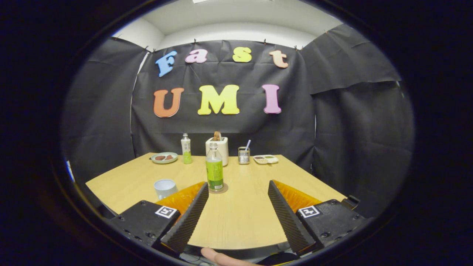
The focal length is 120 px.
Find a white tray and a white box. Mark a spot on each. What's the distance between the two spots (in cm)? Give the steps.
White tray: pixel (265, 159), depth ≈ 76.9 cm
White box: pixel (221, 147), depth ≈ 66.3 cm
Difference in the image plane ≈ 29.7 cm
Depth difference = 76.9 − 66.3 = 10.6 cm
Straight-line distance = √(difference in the image plane² + depth difference²) = √(29.7² + 10.6²) = 31.5 cm
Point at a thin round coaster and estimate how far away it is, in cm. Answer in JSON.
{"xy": [223, 190], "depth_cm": 41.3}
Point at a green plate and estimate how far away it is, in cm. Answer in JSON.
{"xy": [164, 157], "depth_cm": 70.4}
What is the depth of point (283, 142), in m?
1.020
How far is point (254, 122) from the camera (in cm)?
97.6
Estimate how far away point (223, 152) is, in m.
0.679
